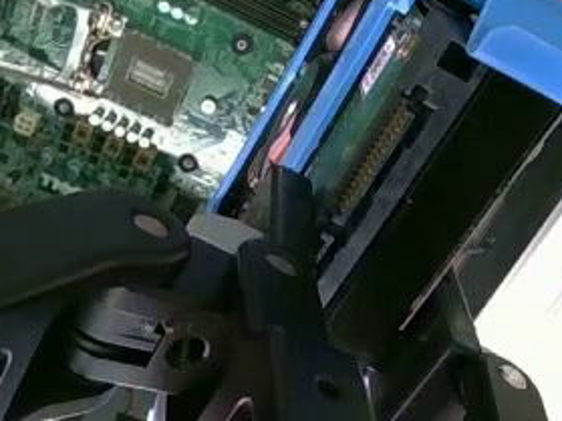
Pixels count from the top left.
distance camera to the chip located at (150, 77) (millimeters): 432
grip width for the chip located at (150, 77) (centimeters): 4.2
